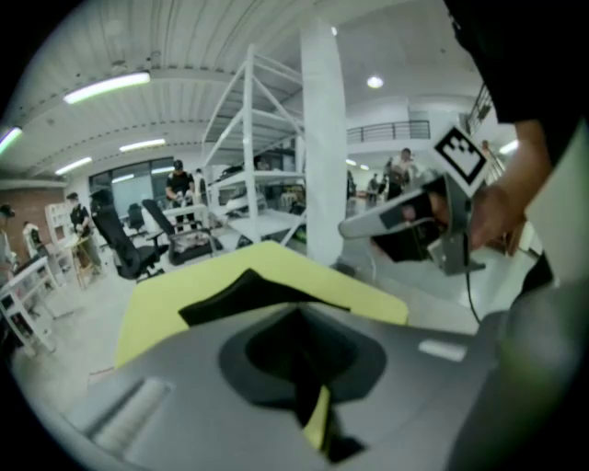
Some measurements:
Could you check if point [182, 238] is closer to the camera than 490 mm?

No.

Can you tell if point [339, 283] is closer to the camera than point [189, 271]?

Yes.

Give me the depth of point [268, 275]. Use millimeters. Tell me briefly.

Around 426 mm.

Does point [365, 265] fall at a range of less than 2500 mm from the camera?

Yes.

i need the depth for point [371, 308]
Use millimeters. Tell me briefly.

Roughly 279 mm from the viewpoint.

